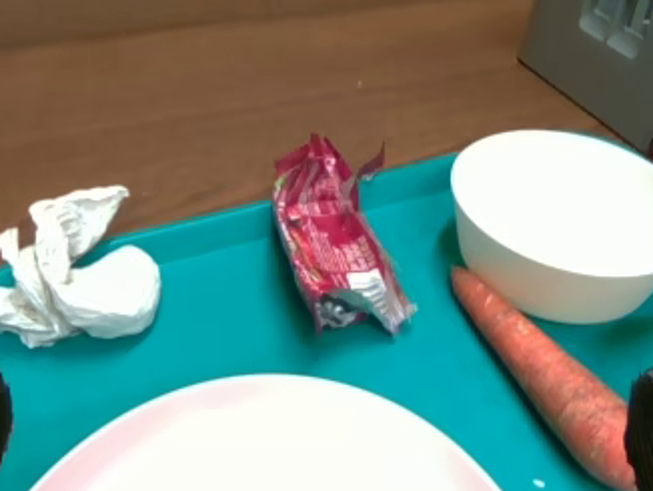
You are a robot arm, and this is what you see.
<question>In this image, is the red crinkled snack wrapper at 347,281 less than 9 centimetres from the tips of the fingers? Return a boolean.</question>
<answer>False</answer>
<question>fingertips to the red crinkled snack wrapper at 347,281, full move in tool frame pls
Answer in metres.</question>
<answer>It's 0.014 metres right, 0.123 metres down and 0.194 metres forward in the gripper's frame.</answer>
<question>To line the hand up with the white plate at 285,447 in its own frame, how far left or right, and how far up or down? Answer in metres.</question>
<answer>To line the gripper up with the white plate at 285,447 in its own frame, it should move 0.013 metres left and 0.137 metres down.</answer>
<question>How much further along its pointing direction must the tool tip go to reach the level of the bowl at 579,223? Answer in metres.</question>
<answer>Roughly 0.229 metres ahead of the tips.</answer>
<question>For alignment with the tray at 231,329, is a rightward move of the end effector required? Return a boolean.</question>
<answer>False</answer>
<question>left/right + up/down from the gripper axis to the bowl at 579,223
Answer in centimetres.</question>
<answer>To center the bowl at 579,223 on the tool axis, the gripper moves 14.0 centimetres right and 11.1 centimetres down.</answer>
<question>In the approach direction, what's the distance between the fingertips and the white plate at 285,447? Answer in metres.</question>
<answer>0.105 metres forward.</answer>
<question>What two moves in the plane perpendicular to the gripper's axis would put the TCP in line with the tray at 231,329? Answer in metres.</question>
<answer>The sideways and vertical offset from the gripper's axis to the tray at 231,329 is 0.042 metres left and 0.137 metres down.</answer>
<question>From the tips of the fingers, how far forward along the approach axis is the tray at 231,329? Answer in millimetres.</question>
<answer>173 millimetres.</answer>
